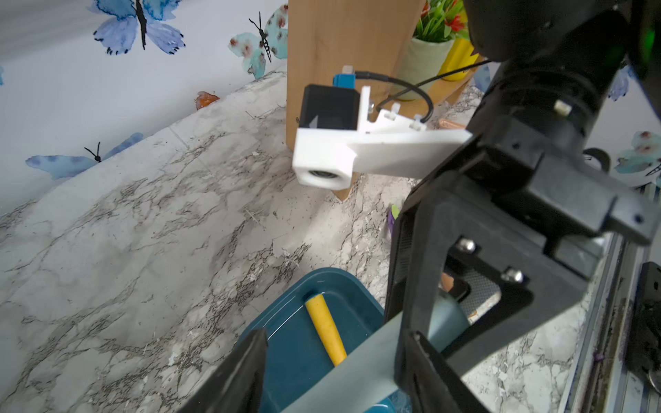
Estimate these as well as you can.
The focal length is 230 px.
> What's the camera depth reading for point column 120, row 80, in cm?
34.2 cm
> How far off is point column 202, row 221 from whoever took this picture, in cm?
34.7 cm
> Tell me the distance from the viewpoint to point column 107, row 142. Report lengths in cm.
37.4 cm
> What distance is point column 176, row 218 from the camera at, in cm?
34.4 cm
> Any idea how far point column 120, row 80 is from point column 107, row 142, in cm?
9.7 cm
